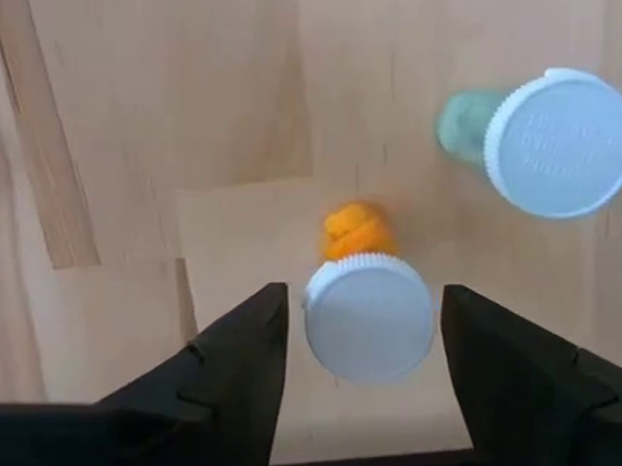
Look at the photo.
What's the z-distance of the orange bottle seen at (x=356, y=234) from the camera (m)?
Maybe 0.151 m.

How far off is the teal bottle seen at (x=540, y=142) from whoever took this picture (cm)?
9.0 cm or so.

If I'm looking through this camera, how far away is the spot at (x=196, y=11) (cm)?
That's 14.8 cm.

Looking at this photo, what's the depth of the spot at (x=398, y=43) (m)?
Maybe 0.150 m.

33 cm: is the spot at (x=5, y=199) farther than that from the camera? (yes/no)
No

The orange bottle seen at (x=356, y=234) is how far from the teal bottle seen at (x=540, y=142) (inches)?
~2.7 in

